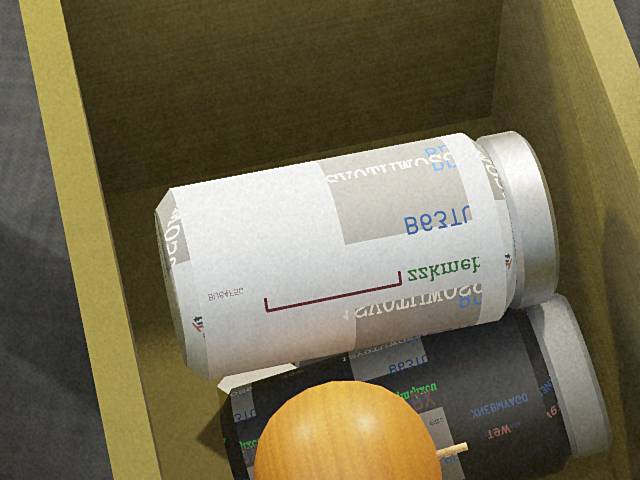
true width of the jar at pixel (355,251) ... 6.4 cm
the jar at pixel (355,251) major axis length ... 13.2 cm
